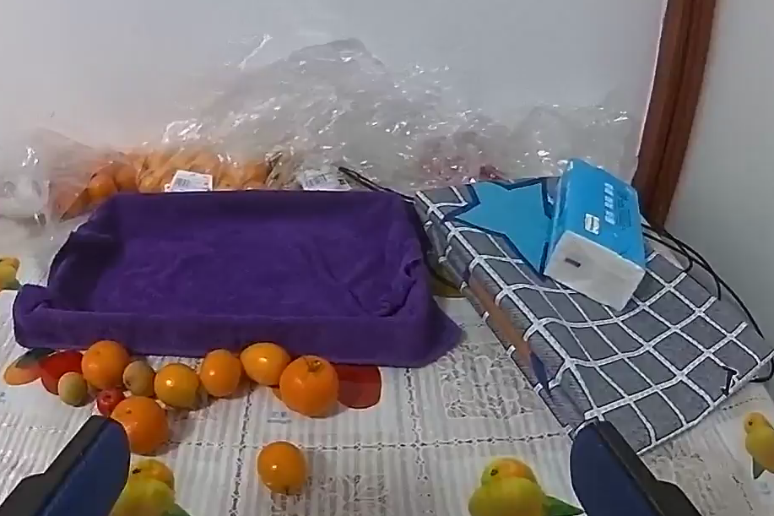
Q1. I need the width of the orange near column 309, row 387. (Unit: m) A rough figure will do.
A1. It's about 0.04 meters across.

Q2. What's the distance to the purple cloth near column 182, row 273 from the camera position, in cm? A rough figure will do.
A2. Its depth is about 49 centimeters.

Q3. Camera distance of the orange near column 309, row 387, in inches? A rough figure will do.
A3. Approximately 14 inches.

